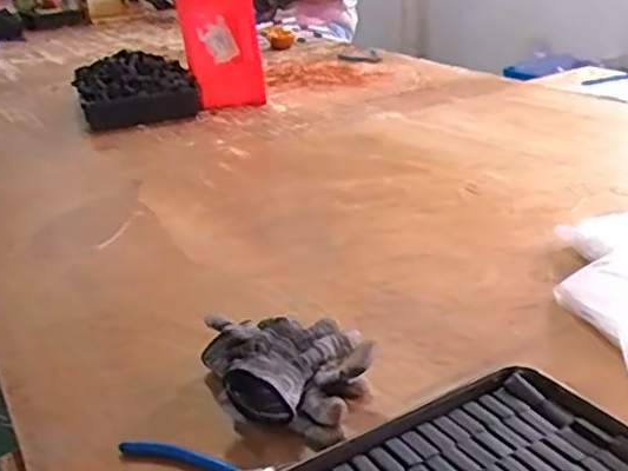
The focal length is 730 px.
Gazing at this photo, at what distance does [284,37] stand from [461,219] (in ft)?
4.307

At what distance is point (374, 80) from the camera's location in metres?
1.702

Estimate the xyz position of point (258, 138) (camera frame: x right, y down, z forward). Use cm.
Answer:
(-10.1, -17.8, 134.6)

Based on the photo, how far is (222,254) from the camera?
898 millimetres

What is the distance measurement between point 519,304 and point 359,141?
587 mm

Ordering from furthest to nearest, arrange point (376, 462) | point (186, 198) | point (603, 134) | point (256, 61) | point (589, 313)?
1. point (256, 61)
2. point (603, 134)
3. point (186, 198)
4. point (589, 313)
5. point (376, 462)

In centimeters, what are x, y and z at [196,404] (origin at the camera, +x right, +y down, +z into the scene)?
(-10.2, 14.6, 63.8)

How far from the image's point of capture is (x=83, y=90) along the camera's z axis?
59.53 inches

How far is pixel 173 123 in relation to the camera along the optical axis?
146.4 centimetres

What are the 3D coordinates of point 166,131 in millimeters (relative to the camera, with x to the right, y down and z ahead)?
(-288, -204, 1442)

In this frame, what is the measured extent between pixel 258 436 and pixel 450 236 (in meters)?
0.458

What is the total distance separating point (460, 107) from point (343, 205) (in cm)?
50.1

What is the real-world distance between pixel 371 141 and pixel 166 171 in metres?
0.353

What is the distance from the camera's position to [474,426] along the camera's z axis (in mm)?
566

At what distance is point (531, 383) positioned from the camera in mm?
602

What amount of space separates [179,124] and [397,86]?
20.00 inches

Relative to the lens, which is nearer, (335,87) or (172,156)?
(172,156)

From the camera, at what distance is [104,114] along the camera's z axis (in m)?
1.458

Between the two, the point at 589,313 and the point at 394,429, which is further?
the point at 589,313

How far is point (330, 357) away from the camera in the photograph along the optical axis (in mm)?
653

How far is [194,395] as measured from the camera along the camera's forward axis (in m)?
0.655

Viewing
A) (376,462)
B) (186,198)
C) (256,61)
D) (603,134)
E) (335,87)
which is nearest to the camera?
(376,462)

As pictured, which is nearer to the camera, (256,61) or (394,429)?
(394,429)
